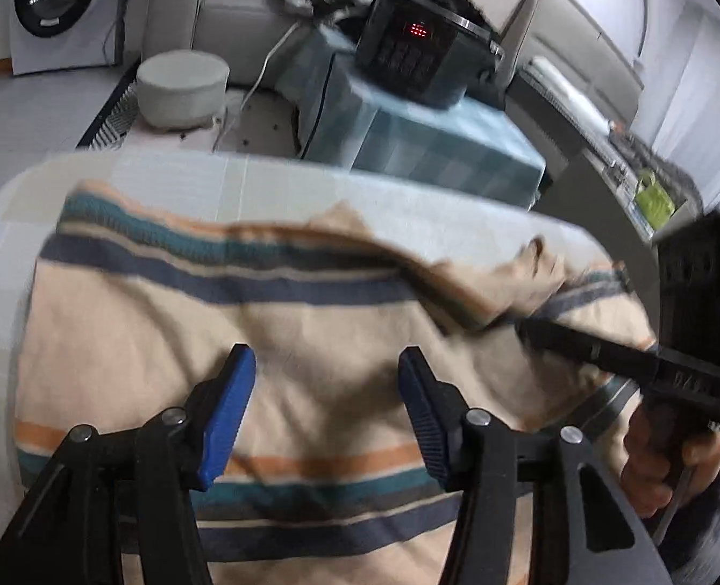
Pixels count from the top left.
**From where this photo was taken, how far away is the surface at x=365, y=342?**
It's about 15.4 centimetres away.

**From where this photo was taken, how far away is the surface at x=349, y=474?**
It's about 12.4 centimetres away.

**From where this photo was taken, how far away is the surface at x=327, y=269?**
It's about 16.6 centimetres away.

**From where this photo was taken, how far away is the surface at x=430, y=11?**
It's about 46.0 centimetres away.

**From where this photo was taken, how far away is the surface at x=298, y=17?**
It's about 82.6 centimetres away.

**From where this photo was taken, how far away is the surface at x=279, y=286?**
It's about 15.3 centimetres away.

